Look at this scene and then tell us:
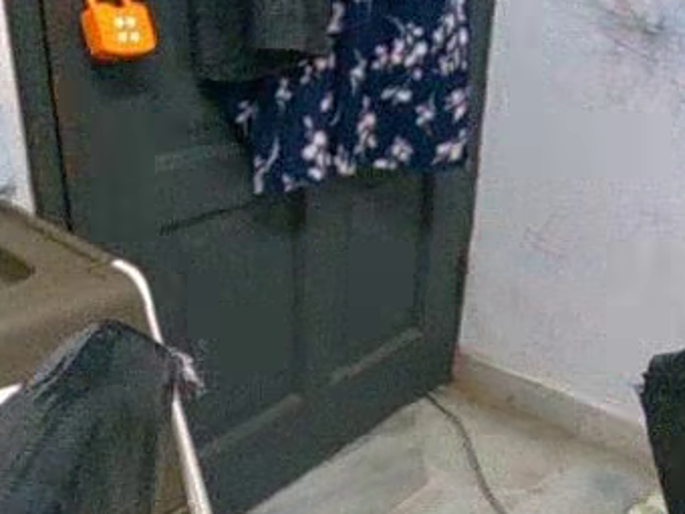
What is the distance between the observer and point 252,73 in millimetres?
919

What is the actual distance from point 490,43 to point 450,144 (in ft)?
0.78

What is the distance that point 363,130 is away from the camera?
1.08 meters

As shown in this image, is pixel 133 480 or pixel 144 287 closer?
pixel 133 480

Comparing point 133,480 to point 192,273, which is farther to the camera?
point 192,273

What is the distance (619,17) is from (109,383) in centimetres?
120.6

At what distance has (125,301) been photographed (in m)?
0.29

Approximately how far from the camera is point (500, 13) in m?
1.27

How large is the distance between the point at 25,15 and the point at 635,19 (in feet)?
2.64

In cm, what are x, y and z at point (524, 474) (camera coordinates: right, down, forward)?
(27.8, 33.1, 121.3)

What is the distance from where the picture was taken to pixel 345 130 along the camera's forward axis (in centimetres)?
107.4

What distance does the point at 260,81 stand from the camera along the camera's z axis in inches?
37.64

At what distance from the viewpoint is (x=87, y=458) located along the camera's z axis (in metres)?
0.07

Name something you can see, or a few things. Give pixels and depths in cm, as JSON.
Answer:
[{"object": "dark painted door", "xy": [289, 261], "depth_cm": 111.2}, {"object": "orange padlock", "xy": [117, 17], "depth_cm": 79.0}]

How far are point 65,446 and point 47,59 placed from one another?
2.496 ft

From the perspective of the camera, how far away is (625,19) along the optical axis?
115.8 cm

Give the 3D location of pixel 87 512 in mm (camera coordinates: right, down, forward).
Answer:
(-22, 22, 69)

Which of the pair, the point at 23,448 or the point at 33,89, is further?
the point at 33,89
